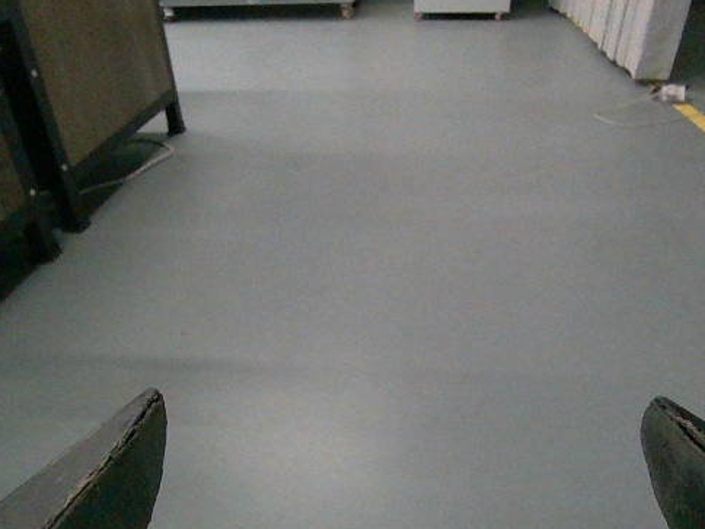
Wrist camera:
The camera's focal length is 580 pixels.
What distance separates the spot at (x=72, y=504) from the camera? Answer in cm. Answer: 7.0 cm.
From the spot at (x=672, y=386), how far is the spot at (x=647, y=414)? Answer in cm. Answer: 86.8 cm.
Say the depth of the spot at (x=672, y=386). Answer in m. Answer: 0.842 m.
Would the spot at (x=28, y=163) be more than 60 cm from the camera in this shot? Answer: Yes.
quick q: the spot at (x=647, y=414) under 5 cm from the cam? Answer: No.
